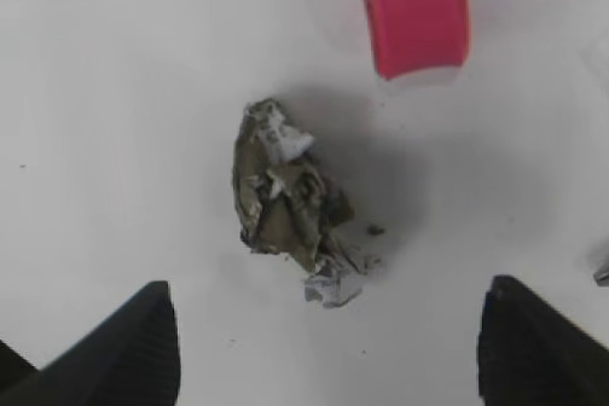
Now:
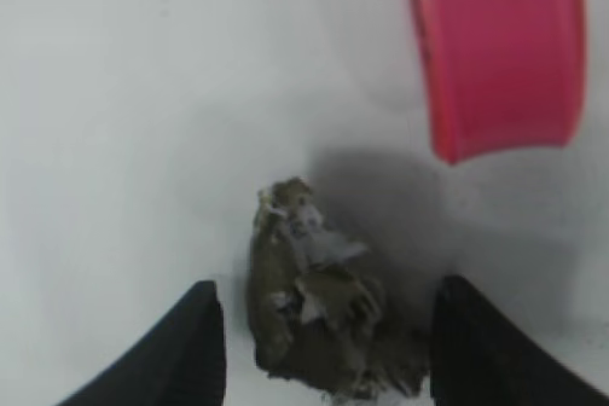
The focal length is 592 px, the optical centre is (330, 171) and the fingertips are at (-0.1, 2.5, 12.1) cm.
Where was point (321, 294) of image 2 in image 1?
[282, 175]
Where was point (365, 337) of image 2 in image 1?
[315, 207]
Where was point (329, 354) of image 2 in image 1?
[294, 229]
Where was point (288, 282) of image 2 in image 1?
[261, 170]
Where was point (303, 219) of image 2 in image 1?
[273, 124]
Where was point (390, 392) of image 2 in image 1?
[350, 273]
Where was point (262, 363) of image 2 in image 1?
[245, 239]
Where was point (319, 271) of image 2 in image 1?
[284, 164]
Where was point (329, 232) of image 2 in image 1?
[287, 127]
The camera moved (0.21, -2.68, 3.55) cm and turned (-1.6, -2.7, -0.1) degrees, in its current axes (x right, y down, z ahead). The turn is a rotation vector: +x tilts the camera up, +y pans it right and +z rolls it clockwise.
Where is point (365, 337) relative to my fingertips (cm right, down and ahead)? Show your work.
Same point in image 1: (315, 207)
Lens distortion: small
With the camera's turn undone = (315, 207) rotated by (1.6, 2.7, 0.1) degrees = (343, 190)
Disparity in y = 190 − 337 = -147 px
Pixels from centre = 190 − 171 = 19 px
Depth = (focal length × move down − pixels from centre × move ahead) ÷ disparity = (592 × (-2.68) − 19 × 3.55) ÷ (-147) = (-1586.56 − 67.45) ÷ (-147) = -1654.01 ÷ (-147) = 11.3 cm
Right of the camera = (x − centre x) × depth ÷ focal length = (365 − 330) × 11.3 ÷ 592 = 0.7 cm
Down from the camera = (y − centre y) × depth ÷ focal length = (337 − 171) × 11.3 ÷ 592 = 3.2 cm
From the fingertips = (right, down, depth) − fingertips = (0.7, 3.2, 11.3) − (-0.1, 2.5, 12.1) = (0.8, 0.7, -0.8) cm
Would the fingertips close on that exact spot? yes
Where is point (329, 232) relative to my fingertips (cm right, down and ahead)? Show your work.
Same point in image 1: (287, 127)
Lens distortion: small
With the camera's turn undone = (287, 127) rotated by (1.6, 2.7, 0.1) degrees = (315, 110)
Disparity in y = 110 − 232 = -122 px
Pixels from centre = 110 − 171 = -61 px
Depth = (focal length × move down − pixels from centre × move ahead) ÷ disparity = (592 × (-2.68) − (-61) × 3.55) ÷ (-122) = (-1586.56 − (-216.55)) ÷ (-122) = -1370.01 ÷ (-122) = 11.2 cm
Right of the camera = (x − centre x) × depth ÷ focal length = (329 − 330) × 11.2 ÷ 592 = 0.0 cm
Down from the camera = (y − centre y) × depth ÷ focal length = (232 − 171) × 11.2 ÷ 592 = 1.2 cm
From the fingertips = (right, down, depth) − fingertips = (0.0, 1.2, 11.2) − (-0.1, 2.5, 12.1) = (0.1, -1.3, -0.9) cm
Would the fingertips close on that exact spot? maybe
